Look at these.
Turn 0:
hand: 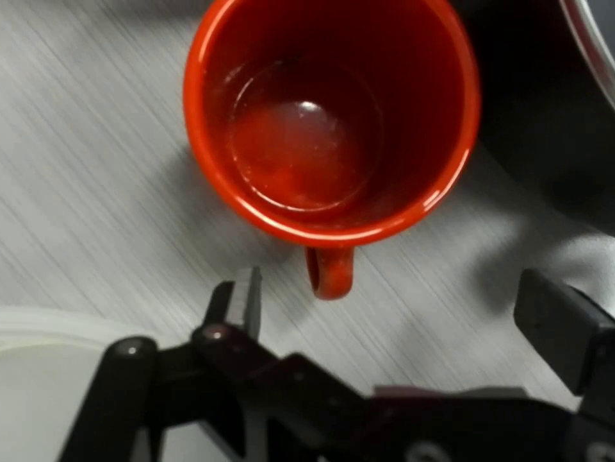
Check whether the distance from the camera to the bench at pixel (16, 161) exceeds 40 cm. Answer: Nope
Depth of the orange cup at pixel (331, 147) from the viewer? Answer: Close to 22.8 cm.
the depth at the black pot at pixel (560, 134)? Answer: The black pot at pixel (560, 134) sits about 15.6 cm away.
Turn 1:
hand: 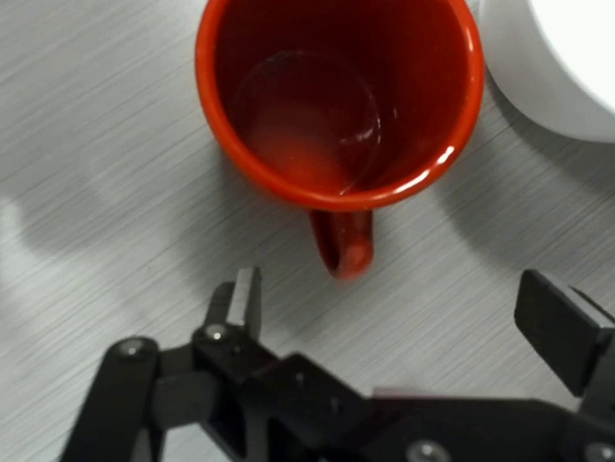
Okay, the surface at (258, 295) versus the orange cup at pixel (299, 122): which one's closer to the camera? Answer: Should be the surface at (258, 295).
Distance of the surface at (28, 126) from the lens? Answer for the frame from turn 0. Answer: Roughly 21.7 cm.
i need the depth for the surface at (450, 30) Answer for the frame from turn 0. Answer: Depth: 14.6 cm.
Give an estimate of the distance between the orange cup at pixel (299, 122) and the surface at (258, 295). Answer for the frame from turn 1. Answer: That's roughly 10.4 cm.
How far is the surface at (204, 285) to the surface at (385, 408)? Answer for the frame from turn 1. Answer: 14.6 cm or so.
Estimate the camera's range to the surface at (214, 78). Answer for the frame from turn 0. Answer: I'd say 16.7 cm.
